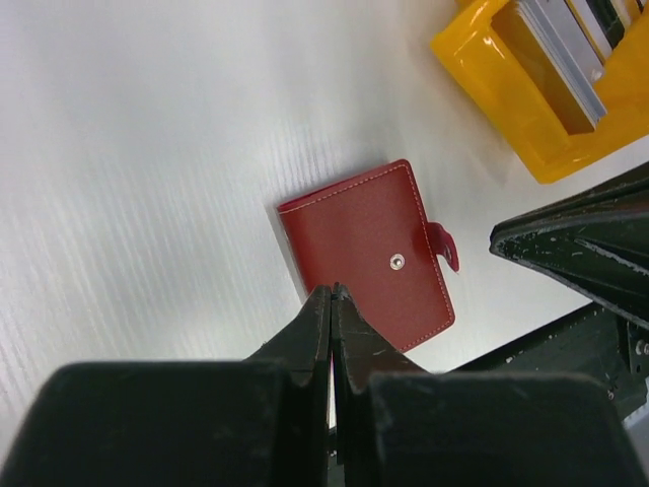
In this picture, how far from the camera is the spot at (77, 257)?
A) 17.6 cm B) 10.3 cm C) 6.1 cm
A
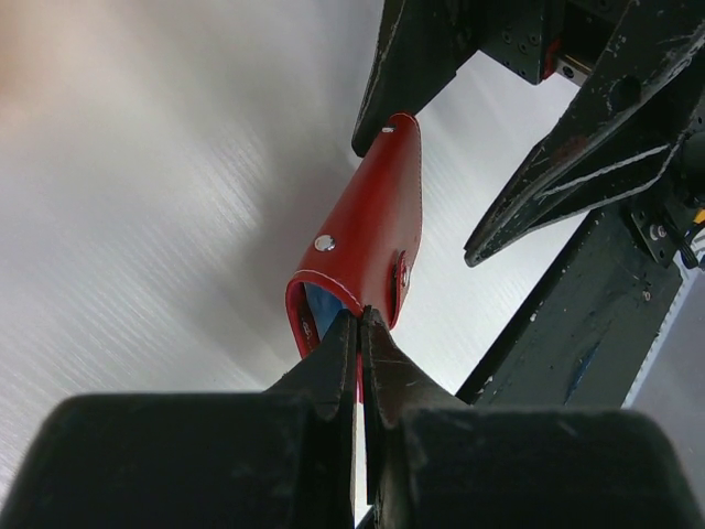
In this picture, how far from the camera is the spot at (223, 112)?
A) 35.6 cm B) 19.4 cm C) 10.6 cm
B
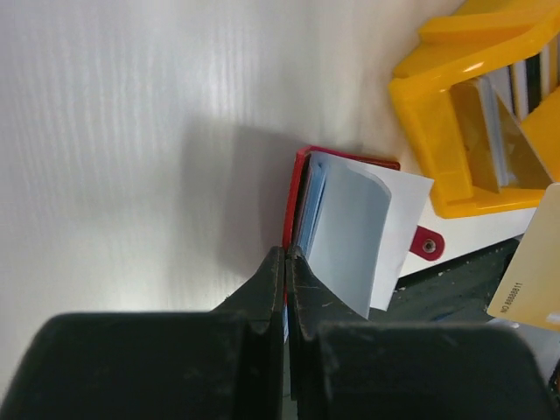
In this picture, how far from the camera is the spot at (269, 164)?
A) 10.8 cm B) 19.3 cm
B
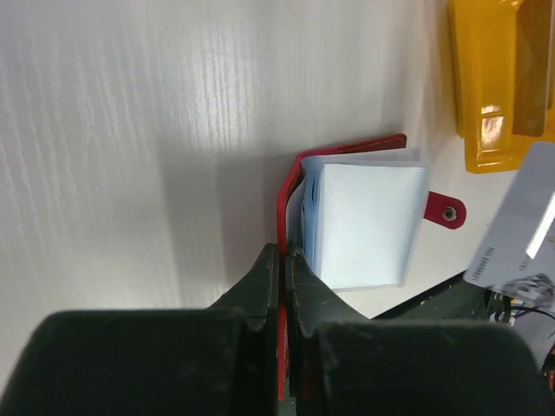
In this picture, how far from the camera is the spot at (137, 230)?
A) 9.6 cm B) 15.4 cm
B
